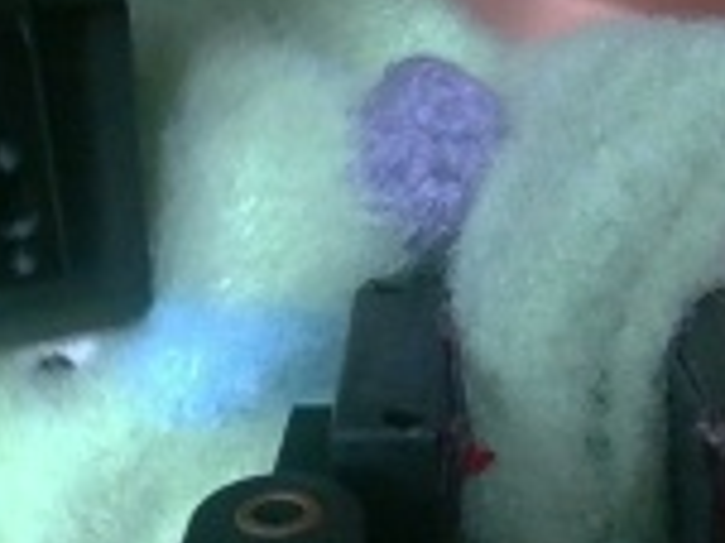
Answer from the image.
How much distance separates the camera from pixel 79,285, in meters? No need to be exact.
0.08

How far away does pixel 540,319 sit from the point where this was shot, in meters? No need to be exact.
0.08

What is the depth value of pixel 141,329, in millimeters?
100

